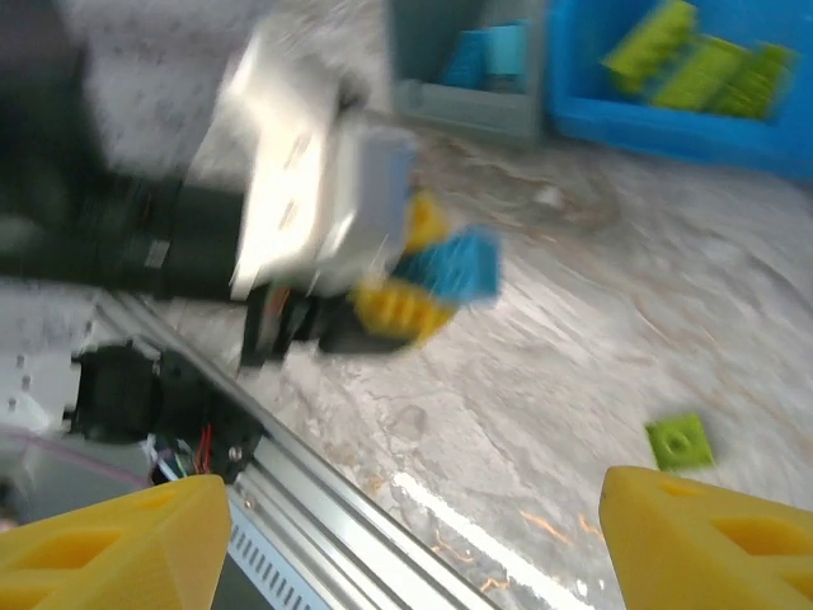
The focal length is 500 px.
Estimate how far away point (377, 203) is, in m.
0.15
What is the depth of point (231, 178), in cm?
63.9
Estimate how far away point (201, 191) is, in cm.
19.8
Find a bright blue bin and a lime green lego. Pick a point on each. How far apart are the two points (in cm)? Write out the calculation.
Bright blue bin: pixel (588, 111), depth ≈ 34.7 cm
Lime green lego: pixel (665, 31), depth ≈ 35.5 cm
Offset across the image ≈ 8.5 cm
Depth offset = 35.5 − 34.7 = 0.8 cm
Distance = √(offset across the image² + depth offset²) = √(8.5² + 0.8²) = 8.5 cm
